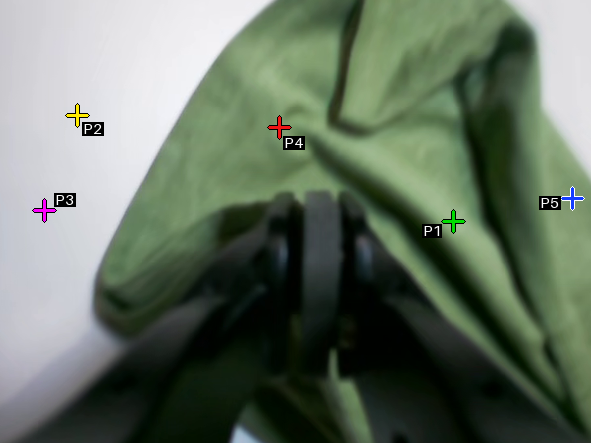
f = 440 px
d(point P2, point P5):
23.6 cm.
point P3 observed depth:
15.9 cm.
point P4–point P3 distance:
9.3 cm.
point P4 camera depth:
18.3 cm.
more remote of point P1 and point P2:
Point P1.
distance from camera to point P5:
22.8 cm.
